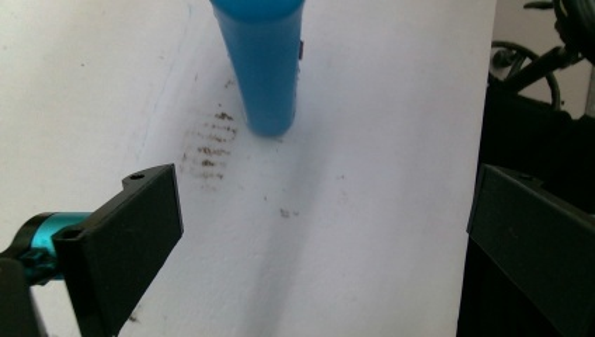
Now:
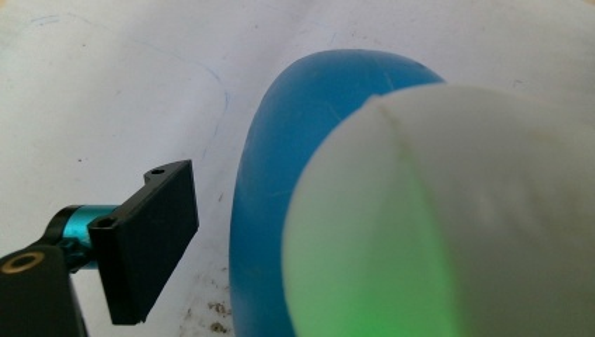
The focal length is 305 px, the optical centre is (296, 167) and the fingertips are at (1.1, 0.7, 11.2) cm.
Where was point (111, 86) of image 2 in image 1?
[97, 9]
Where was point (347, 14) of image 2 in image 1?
out of view
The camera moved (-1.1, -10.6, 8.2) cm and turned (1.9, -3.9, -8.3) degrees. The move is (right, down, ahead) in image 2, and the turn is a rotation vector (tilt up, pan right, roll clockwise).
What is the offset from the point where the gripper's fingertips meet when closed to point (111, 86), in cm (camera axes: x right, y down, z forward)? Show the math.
Match in image 1: (97, 9)
Lens distortion: small
Without the rotation = (97, 9) rotated by (-1.9, 3.9, 8.3) degrees = (151, 3)
Shift in y = 3 - 86 = -83 px
Pixels from centre = 3 - 167 = -164 px
Depth = (focal length * move down - pixels from centre * move ahead) / shift = (305 * (-10.6) - (-164) * 8.2) / (-83) = (-3233 - (-1344.8)) / (-83) = -1888.2 / (-83) = 22.7 cm
Right of the camera ≈ -13.8 cm
Down from the camera ≈ -6.2 cm
Offset = (right, down, depth) - fingertips = (-13.8, -6.2, 22.7) - (1.1, 0.7, 11.2) = (-14.9, -6.9, 11.5) cm
Between the fingers? no
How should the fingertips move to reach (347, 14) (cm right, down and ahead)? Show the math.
Match in image 1: out of view, so can't triangulate
Estimated depth ≈ 25.2 cm
Right of the camera ≈ 4.3 cm
Down from the camera ≈ -12.8 cm
Offset = (right, down, depth) - fingertips = (4.3, -12.8, 25.2) - (1.1, 0.7, 11.2) = (3.2, -13.5, 14.0) cm
Between the fingers? no
